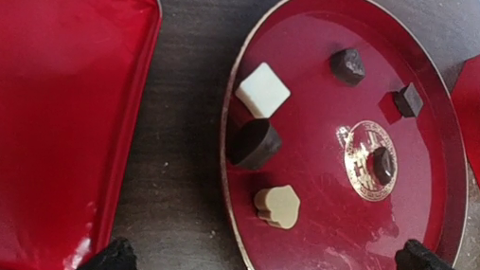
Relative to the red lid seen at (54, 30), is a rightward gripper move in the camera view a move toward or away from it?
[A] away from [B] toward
A
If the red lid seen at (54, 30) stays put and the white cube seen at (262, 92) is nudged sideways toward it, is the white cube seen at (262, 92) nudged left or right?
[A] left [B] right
A
